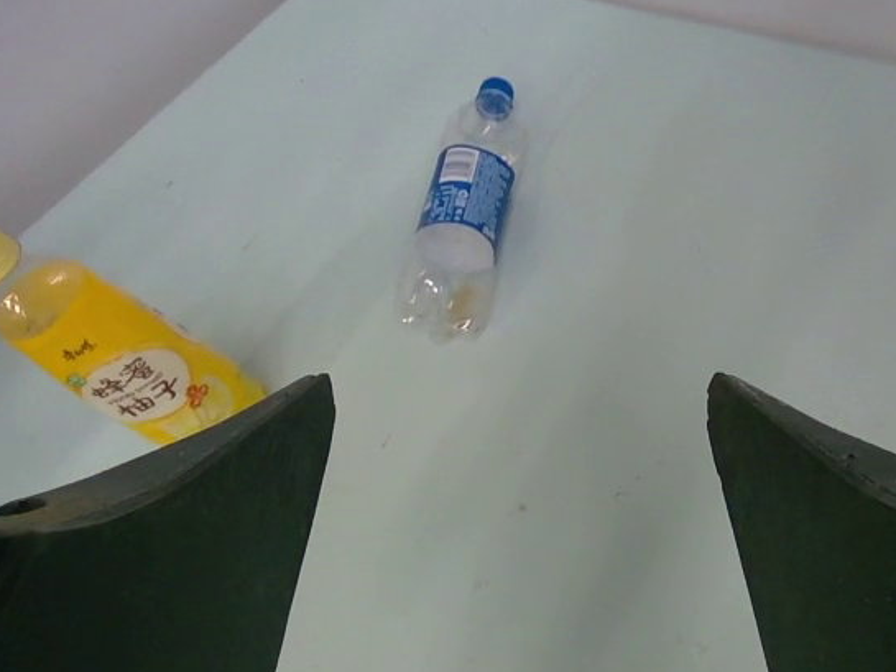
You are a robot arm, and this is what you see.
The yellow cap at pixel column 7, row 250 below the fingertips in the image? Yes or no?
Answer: No.
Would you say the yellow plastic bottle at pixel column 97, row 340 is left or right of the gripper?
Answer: Left.
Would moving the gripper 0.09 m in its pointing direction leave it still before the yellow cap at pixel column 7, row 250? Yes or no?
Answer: Yes.
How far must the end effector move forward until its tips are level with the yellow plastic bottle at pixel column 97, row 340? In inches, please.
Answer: 4.5 in.
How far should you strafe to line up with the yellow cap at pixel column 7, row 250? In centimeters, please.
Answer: 23.2 cm left.
